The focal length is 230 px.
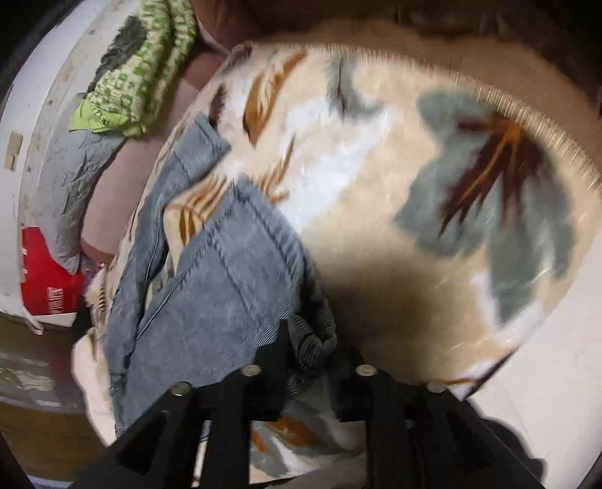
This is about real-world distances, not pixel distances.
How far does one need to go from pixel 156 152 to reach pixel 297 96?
0.523 metres

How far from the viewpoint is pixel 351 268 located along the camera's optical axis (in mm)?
133

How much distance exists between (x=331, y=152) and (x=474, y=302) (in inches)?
5.41

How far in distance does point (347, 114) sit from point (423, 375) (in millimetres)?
188

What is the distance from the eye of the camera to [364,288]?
0.126 metres

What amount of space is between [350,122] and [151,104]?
53.6 centimetres

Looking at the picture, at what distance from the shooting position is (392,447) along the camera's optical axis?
4.1 cm

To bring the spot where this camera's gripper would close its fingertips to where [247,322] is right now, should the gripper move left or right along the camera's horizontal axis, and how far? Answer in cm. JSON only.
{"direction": "left", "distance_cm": 4.0}

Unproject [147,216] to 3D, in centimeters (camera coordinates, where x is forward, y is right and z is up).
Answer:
(27.2, -22.6, 6.9)

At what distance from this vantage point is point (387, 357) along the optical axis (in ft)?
0.363

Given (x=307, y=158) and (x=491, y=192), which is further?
(x=307, y=158)

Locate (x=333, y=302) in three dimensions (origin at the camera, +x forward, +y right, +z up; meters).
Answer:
(0.135, 0.017, -0.022)

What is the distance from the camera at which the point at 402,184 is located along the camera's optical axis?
123 millimetres

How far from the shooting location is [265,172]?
0.644 feet

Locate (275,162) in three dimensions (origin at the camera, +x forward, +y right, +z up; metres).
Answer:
(0.192, -0.026, 0.091)

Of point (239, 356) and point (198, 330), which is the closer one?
point (239, 356)

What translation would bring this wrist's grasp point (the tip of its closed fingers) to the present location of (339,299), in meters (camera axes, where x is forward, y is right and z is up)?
(0.004, 0.019, 0.016)

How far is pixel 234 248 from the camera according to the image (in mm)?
168

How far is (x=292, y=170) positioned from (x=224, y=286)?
106 mm

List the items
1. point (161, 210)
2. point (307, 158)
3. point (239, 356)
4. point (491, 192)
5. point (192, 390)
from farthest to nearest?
point (161, 210) → point (307, 158) → point (239, 356) → point (491, 192) → point (192, 390)

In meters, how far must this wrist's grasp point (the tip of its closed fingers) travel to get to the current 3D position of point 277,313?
0.020

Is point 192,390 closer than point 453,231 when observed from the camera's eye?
Yes

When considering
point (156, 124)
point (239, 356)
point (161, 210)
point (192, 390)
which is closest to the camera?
point (192, 390)

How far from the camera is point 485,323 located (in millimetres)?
85

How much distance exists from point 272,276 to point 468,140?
0.152m

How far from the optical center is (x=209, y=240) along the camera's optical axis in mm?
189

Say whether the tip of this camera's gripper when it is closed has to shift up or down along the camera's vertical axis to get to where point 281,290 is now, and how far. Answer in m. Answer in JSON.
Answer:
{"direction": "up", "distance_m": 0.021}
